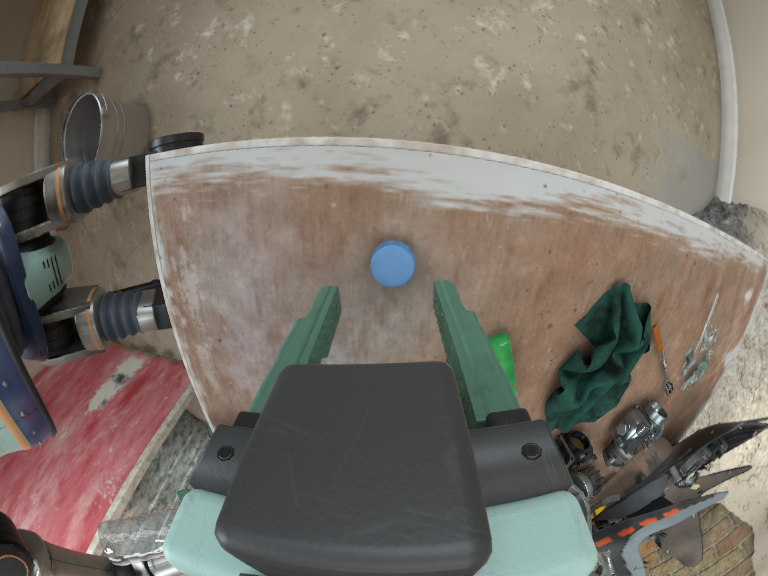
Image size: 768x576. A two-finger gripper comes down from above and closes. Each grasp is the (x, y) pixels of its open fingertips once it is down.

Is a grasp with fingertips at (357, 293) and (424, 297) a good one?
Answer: No

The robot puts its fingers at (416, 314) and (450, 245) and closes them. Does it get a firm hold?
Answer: No

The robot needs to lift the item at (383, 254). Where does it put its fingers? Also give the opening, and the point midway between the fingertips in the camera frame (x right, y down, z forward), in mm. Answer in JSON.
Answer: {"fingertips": [[359, 261], [428, 260]], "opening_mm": 53, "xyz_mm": [7, -21, 225]}

